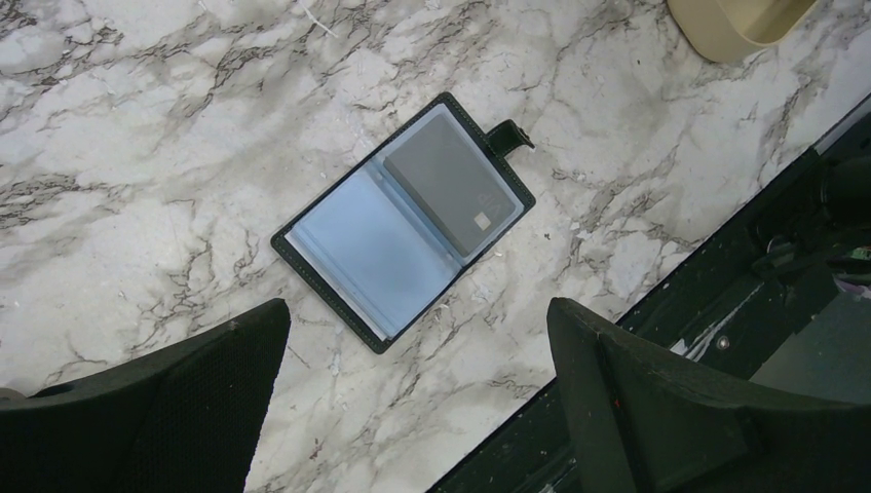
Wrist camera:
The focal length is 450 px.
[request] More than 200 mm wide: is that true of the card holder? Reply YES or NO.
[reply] NO.
